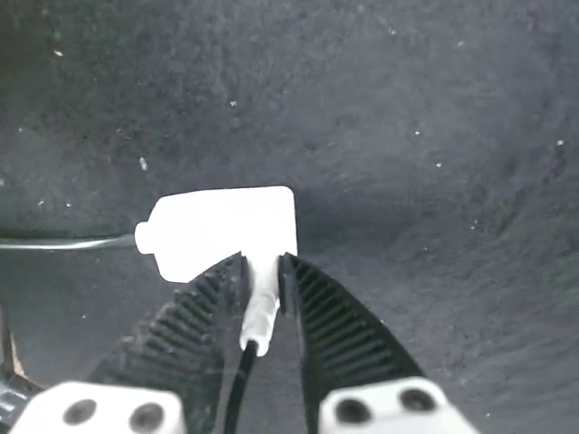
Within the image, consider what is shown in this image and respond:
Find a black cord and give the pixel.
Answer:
(233,398)

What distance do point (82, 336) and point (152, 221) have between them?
8.3 cm

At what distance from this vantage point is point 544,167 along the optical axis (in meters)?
0.134

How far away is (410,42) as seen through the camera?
115mm

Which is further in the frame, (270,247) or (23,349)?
(23,349)

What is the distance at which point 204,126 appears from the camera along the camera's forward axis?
5.21 inches

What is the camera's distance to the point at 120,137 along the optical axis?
136mm

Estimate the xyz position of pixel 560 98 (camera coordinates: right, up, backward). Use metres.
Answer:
(0.082, 0.034, -0.122)

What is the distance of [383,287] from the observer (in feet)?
0.544

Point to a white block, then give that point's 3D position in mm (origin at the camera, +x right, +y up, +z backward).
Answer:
(227, 231), at (-20, -7, -141)

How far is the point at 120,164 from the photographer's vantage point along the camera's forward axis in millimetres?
142

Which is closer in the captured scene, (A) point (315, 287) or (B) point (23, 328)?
(A) point (315, 287)

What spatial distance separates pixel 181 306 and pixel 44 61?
8.5 centimetres

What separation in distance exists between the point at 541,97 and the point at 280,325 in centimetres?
12.8

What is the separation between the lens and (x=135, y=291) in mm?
174

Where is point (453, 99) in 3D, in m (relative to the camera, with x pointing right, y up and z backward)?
(0.051, 0.033, -0.124)

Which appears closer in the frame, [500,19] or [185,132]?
[500,19]

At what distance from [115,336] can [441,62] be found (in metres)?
0.174

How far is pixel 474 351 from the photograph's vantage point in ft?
0.601

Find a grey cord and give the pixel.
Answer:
(63, 242)
